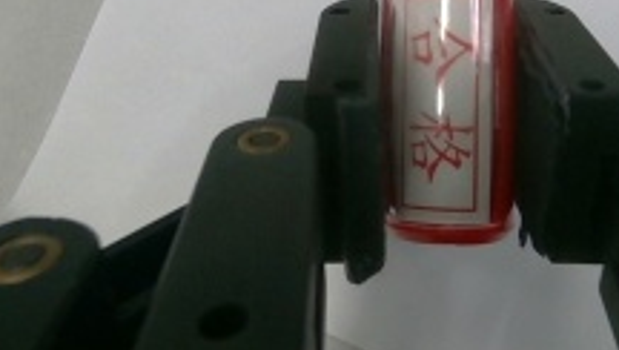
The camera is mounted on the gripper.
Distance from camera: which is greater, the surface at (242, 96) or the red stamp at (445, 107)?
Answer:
The surface at (242, 96).
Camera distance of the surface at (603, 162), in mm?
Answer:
Approx. 81 mm.
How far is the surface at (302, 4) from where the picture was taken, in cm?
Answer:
Approx. 13 cm.
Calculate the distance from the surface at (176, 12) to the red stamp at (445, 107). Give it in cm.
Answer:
Approx. 7 cm.
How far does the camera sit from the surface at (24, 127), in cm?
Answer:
Approx. 14 cm.
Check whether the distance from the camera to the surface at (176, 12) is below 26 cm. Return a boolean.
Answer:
True
